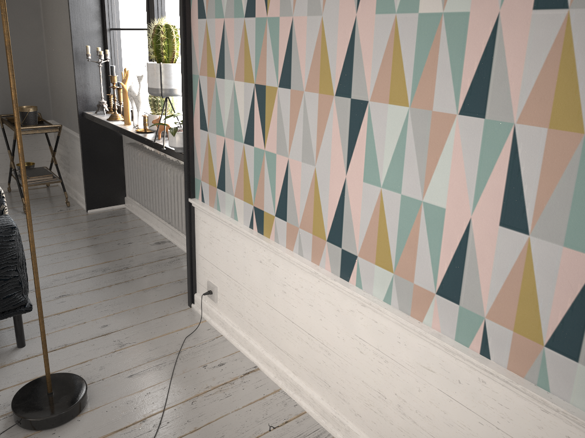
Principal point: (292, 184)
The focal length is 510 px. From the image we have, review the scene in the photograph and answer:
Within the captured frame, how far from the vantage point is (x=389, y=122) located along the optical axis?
142 cm

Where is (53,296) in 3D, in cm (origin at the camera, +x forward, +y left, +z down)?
(270, 128, 60)

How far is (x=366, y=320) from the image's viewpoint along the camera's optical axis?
5.30 feet

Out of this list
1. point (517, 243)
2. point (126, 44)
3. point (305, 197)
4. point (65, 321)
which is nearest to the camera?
point (517, 243)

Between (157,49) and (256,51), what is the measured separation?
2.80ft

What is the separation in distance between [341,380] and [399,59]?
1104 mm

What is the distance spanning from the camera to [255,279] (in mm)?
2127

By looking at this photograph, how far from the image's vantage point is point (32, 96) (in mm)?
4436

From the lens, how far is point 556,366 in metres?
1.14

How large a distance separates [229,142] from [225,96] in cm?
20

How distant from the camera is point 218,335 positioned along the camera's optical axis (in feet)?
7.87

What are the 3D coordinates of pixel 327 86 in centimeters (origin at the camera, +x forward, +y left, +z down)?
(161, -11, -31)

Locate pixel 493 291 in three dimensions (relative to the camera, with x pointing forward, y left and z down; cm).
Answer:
(124, -49, 26)

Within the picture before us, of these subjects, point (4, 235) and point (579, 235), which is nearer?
point (579, 235)

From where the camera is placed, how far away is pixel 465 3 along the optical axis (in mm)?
1186

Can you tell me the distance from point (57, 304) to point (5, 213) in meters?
0.60

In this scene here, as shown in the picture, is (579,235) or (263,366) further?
(263,366)

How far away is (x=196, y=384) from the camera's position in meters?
2.05

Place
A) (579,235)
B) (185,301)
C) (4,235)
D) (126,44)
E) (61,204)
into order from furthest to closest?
(61,204)
(126,44)
(185,301)
(4,235)
(579,235)

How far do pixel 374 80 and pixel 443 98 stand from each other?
0.24 meters

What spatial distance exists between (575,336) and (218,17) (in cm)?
168

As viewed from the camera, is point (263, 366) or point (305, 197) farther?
point (263, 366)

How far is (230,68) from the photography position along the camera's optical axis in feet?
6.73
